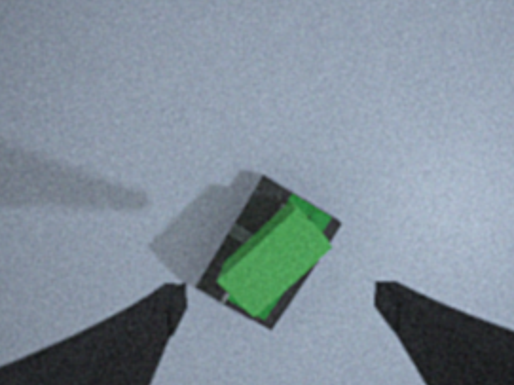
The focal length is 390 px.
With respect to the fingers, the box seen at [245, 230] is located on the left.
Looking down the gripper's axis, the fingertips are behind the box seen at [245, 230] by 12.2 cm.
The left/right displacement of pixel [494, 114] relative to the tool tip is 18.4 cm right.
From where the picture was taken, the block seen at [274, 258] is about 22.1 cm away.
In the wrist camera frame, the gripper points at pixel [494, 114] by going up.
